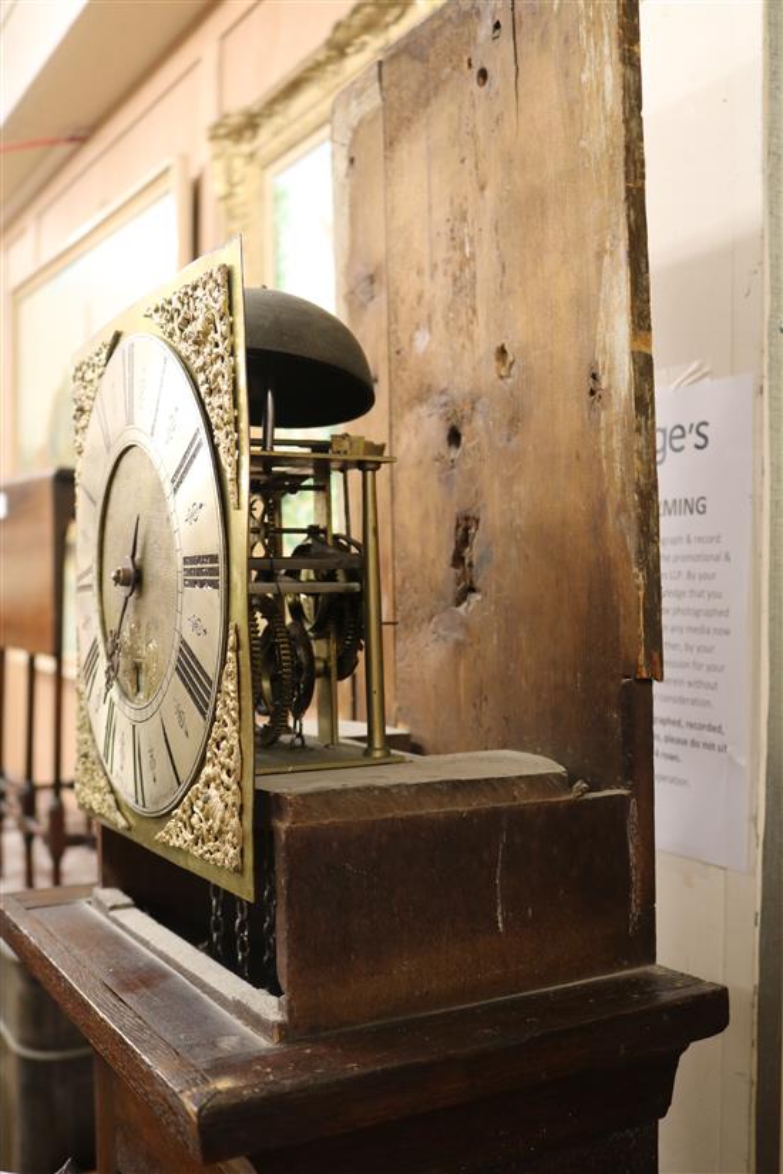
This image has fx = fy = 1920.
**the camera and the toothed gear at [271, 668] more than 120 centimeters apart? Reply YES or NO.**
NO

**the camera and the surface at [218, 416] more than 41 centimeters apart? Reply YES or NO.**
YES

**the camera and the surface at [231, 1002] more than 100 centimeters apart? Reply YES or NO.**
NO

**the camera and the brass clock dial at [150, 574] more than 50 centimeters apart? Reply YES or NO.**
YES

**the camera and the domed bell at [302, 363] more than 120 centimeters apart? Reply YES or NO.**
NO

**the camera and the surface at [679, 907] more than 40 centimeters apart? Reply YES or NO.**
YES

